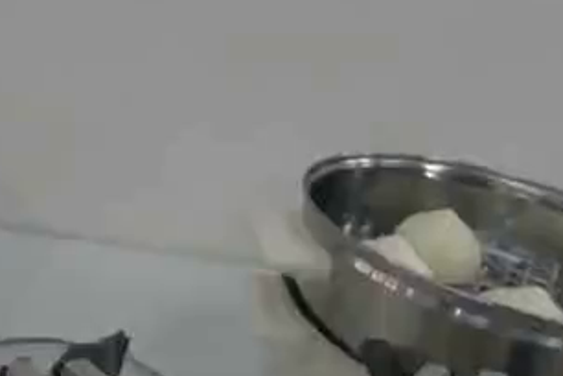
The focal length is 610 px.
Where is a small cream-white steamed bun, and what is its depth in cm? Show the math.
Location: (440, 238)
Opposite edges: (419, 214), (473, 279)
Span in pixels = √((473 − 419)² + (279 − 214)²) = 85 px
Real span ≈ 6.8 cm
Distance = focal length × real span / span in pixels = 610 × 6.8 / 85 = 48.8 cm
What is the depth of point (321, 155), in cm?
73.0
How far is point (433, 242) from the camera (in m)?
0.50
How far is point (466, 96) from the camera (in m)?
0.69
